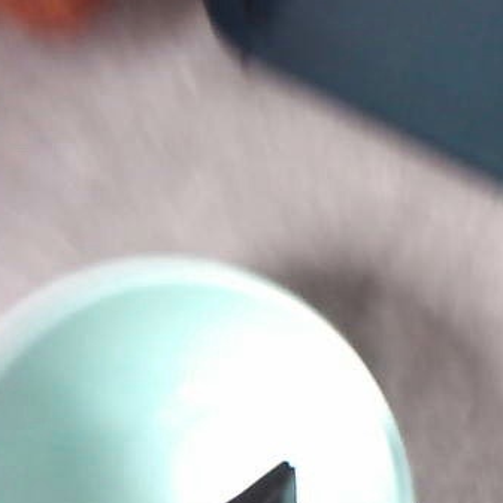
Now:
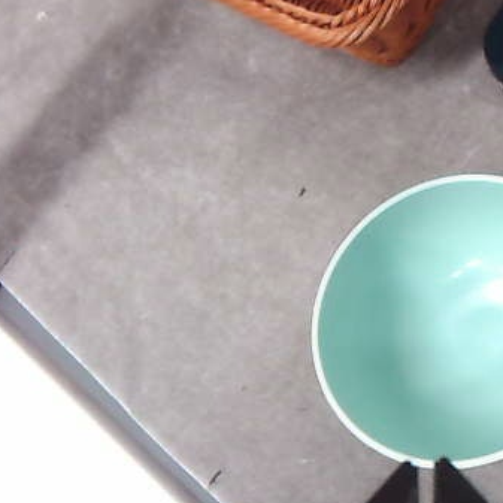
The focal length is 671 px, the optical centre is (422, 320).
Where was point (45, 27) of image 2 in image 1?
out of view
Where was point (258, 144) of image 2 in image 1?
out of view
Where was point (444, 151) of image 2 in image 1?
[159, 175]
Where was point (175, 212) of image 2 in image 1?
out of view
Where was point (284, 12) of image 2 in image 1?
out of view
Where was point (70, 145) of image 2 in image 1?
out of view
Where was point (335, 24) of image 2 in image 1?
out of view
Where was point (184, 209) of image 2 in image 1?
out of view
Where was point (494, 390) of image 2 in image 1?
out of view
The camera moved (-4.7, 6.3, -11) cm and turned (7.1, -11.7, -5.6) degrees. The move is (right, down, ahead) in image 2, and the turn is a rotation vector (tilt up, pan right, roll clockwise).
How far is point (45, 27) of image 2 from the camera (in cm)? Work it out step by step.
In image 1: out of view, so can't triangulate
Depth ≈ 50.0 cm
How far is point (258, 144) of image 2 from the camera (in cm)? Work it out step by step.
In image 1: out of view, so can't triangulate
Depth ≈ 39.5 cm
